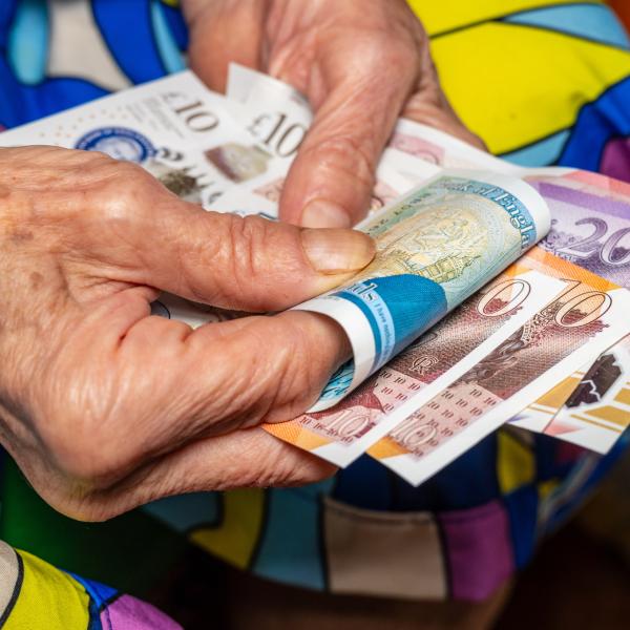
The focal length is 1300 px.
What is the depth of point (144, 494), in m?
0.29
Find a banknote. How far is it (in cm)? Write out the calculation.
Location: (423, 366)
Endpoints: (306, 448), (547, 276)
Apparent size = √((547 - 306)² + (448 - 276)²) = 296 px
Actual size ≈ 6.9 cm
Distance from the camera = focal length × actual size / apparent size = 1300 × 6.9 / 296 = 30.3 cm
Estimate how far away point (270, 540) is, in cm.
38.7
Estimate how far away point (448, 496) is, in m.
0.38
